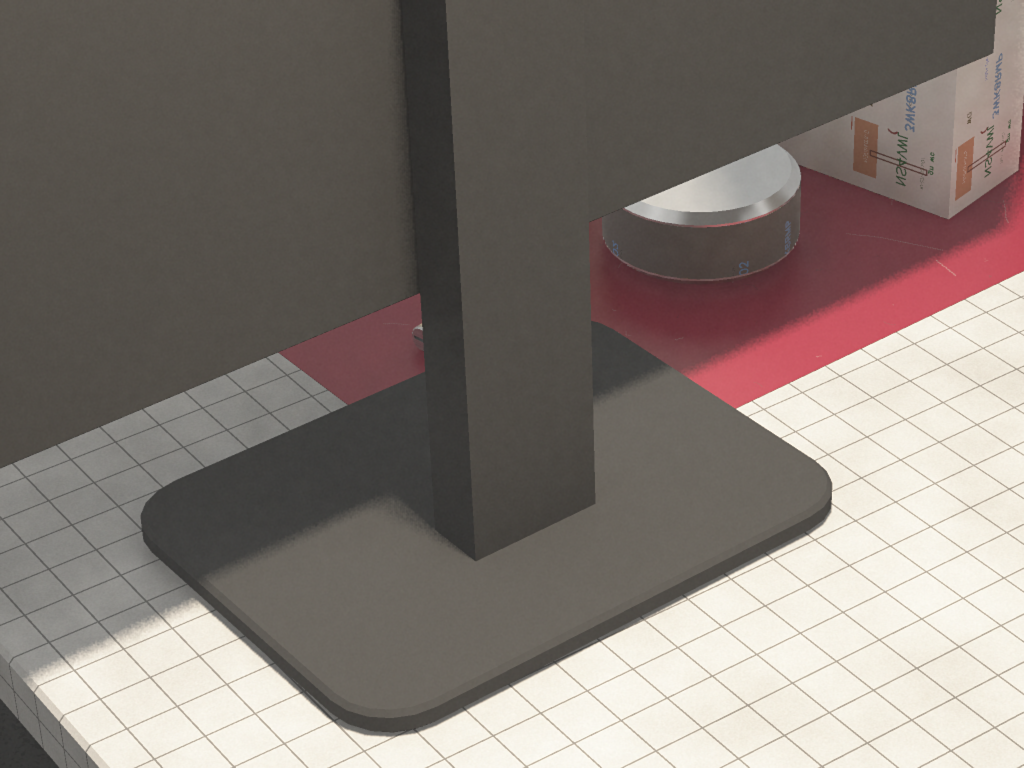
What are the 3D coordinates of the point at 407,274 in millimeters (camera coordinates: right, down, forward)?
(-36, -38, 961)

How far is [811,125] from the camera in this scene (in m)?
1.056

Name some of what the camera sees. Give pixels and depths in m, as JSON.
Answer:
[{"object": "can", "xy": [713, 223], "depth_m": 1.157}]

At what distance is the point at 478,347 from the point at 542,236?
0.144ft

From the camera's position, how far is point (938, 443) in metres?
1.074

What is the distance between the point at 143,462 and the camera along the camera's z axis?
108.3cm

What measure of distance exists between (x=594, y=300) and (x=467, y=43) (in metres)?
0.287

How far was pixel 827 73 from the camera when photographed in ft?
3.441

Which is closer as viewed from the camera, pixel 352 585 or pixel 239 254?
pixel 239 254

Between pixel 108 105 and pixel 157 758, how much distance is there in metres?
0.226

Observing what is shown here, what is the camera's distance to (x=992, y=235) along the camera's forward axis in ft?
3.945

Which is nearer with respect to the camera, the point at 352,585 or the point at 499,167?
the point at 499,167

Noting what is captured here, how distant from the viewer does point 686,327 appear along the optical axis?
115.0 cm

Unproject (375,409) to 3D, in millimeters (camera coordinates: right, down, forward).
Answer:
(-53, 10, 1089)

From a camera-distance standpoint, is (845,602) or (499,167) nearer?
(499,167)

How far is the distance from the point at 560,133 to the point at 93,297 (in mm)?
169

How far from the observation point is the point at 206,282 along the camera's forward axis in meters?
0.908

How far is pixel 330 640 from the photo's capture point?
0.970 metres
